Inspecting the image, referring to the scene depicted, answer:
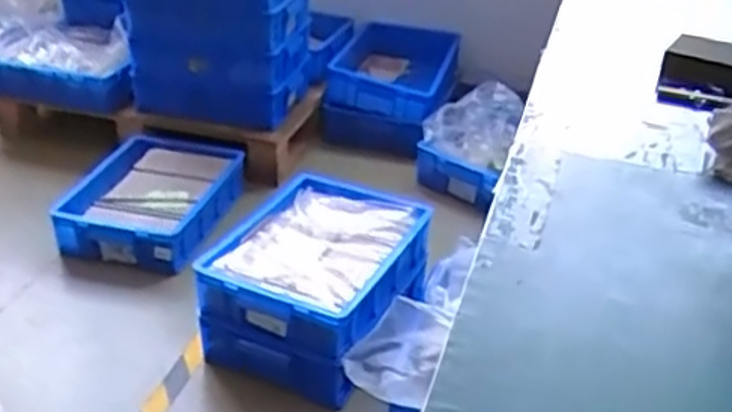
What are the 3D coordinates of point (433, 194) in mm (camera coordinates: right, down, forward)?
(175, -29, 2210)

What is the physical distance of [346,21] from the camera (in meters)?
2.861

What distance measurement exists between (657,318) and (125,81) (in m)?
2.059

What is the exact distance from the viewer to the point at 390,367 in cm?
143.3

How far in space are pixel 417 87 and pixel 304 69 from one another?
1.099 feet

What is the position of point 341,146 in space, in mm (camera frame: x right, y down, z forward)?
(-71, -174, 2495)

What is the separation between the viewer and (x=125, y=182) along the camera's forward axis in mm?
2094

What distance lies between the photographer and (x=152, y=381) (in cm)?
171.6

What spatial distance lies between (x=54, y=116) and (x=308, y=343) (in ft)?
4.570

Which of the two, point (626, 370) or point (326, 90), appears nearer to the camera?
point (626, 370)

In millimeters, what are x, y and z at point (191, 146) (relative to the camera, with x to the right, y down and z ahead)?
(-453, -154, 2197)

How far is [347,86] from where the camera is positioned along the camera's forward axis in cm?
241.6

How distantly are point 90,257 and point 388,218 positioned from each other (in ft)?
2.343

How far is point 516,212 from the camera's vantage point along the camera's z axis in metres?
0.637

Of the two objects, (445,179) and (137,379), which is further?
(445,179)

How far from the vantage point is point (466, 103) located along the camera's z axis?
224.5 centimetres

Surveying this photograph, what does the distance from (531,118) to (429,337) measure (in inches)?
23.23

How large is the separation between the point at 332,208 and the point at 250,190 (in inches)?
17.76

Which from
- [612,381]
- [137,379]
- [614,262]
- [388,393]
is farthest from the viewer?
[137,379]

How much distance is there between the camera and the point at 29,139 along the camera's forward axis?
8.180 feet

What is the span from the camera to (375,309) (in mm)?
1578

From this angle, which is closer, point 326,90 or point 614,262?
point 614,262

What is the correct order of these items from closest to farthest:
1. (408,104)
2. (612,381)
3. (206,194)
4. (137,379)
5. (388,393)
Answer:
(612,381) < (388,393) < (137,379) < (206,194) < (408,104)
